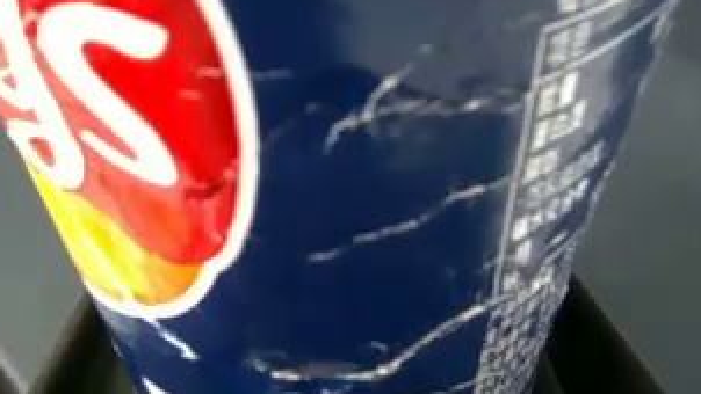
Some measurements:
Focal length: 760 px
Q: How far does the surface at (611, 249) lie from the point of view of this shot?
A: 266 millimeters
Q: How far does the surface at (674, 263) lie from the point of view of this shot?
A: 263 millimeters
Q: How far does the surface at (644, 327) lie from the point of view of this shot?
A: 246 millimeters
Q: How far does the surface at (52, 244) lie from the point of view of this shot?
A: 261 millimeters
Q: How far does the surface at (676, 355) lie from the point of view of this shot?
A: 240 millimeters
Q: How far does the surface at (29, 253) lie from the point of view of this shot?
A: 257 millimeters
